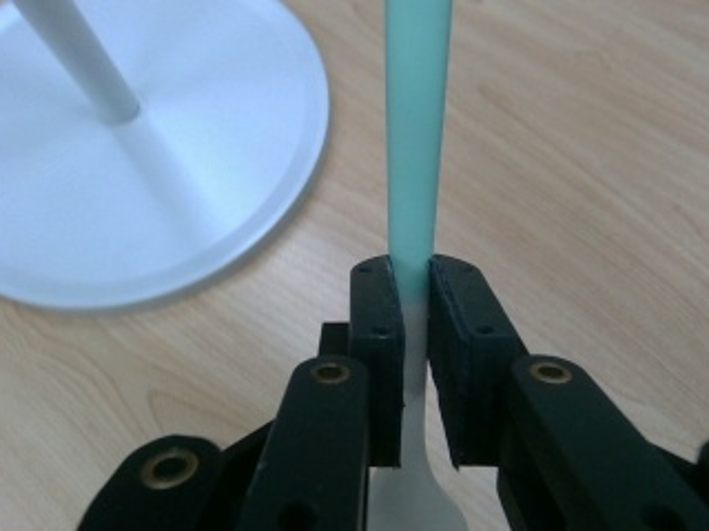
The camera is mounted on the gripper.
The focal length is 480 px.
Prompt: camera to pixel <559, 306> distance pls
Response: 0.218 metres

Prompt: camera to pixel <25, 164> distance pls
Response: 0.237 metres

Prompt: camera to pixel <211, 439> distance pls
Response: 0.202 metres

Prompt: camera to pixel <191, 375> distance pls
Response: 0.212 metres

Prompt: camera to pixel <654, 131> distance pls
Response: 0.250 metres

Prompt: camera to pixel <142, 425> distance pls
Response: 0.205 metres

